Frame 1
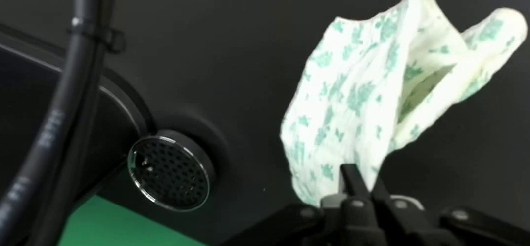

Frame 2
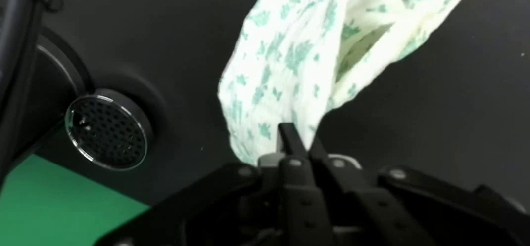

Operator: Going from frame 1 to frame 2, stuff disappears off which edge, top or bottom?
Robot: Top.
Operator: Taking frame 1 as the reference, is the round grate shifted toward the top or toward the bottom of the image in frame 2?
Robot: Toward the top.
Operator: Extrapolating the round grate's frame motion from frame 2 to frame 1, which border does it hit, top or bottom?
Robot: Bottom.
